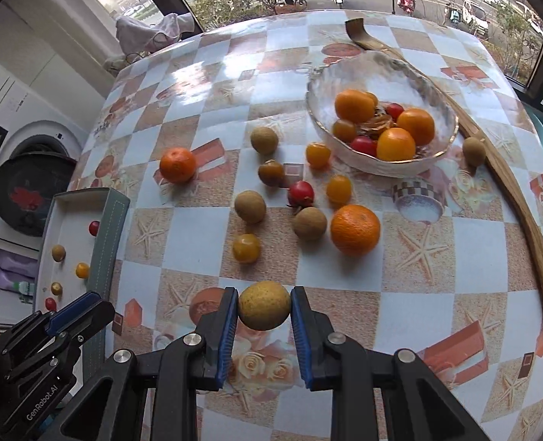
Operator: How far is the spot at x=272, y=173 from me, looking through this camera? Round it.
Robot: ~0.19 m
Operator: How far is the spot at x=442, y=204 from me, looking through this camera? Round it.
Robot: ~0.16 m
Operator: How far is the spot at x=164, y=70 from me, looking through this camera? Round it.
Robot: ~0.35 m
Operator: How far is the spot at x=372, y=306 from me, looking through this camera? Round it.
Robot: ~0.16 m
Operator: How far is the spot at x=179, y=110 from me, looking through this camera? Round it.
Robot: ~0.29 m
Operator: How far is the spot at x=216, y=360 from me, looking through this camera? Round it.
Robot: ~0.06 m
